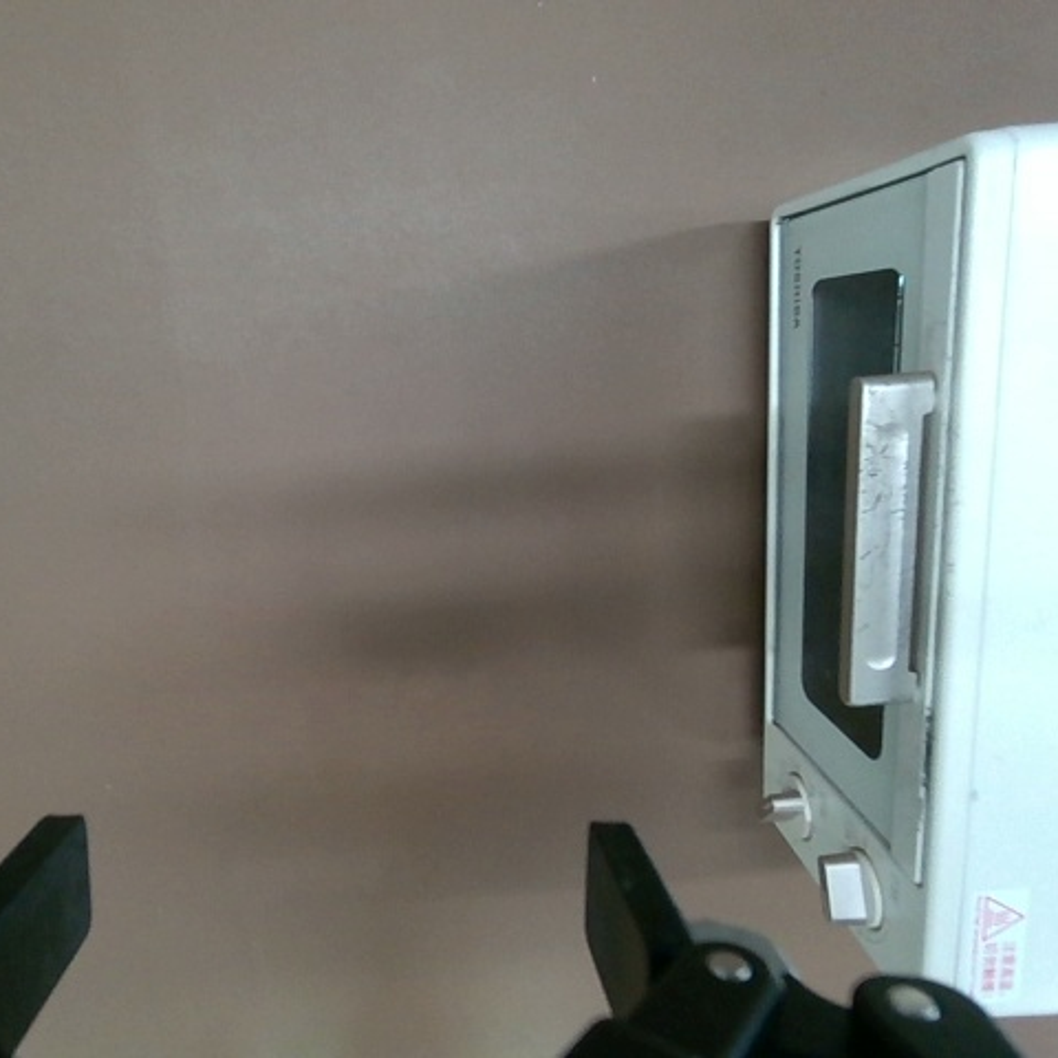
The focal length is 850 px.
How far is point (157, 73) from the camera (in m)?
0.477
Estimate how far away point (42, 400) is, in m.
0.517
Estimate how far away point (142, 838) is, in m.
0.578
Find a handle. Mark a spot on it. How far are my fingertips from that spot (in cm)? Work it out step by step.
Where the fingertips would meet: pixel (353, 822), depth ≈ 15.5 cm
Handle: pixel (889, 541), depth ≈ 33.4 cm
Forward = object depth − fingertip depth = 33.4 − 15.5 = 17.9 cm
Right of the fingertips ≈ 20.1 cm
Down from the fingertips ≈ -4.9 cm
Straight-line distance = √(forward² + right² + down²) = √(17.9² + 20.1² + (-4.9)²) = 27.4 cm
